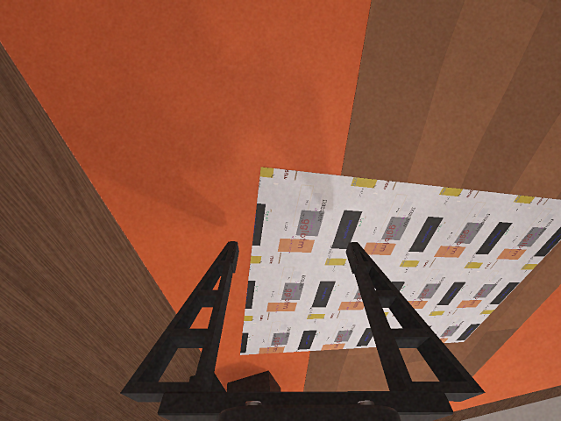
Estimate depth: the sheet of paper @ (407, 238). (Unit: m)
0.176 m
So is the spot at pixel (358, 112) left of the fingers, or right of them?
right
what is distance of the spot at pixel (461, 269) to the camera
(Unit: m)
0.206 m
What is the forward (approach-axis) distance from the jaw tips to the spot at pixel (358, 112), in m?
0.037 m
Does the spot at pixel (554, 148) lie closer than 0.4 m to the tips of the claw? (Y/N)
Y
How far do the fingertips need to slide left or right to match up with the sheet of paper @ (407, 238), in m?
right by 0.098 m
What lateral offset do the fingertips have to make up to be aligned with the spot at pixel (461, 269), in m?
right by 0.170 m
